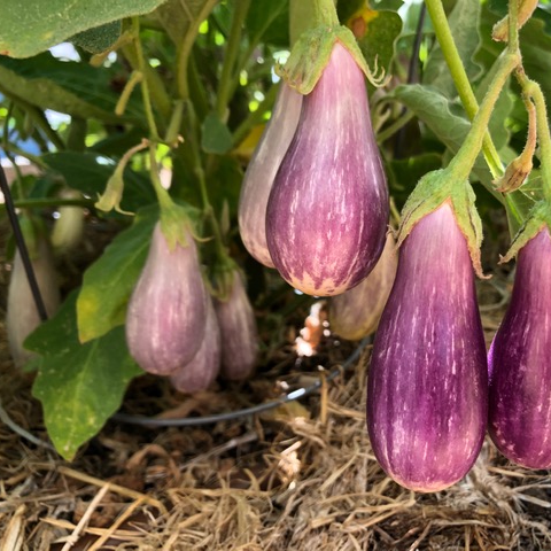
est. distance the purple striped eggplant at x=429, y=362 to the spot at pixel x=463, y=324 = 0.9 in
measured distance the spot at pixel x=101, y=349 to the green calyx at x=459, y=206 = 15.6 in
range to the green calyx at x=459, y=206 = 18.7 in
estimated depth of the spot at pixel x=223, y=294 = 31.3 in
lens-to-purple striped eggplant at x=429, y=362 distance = 18.9 in
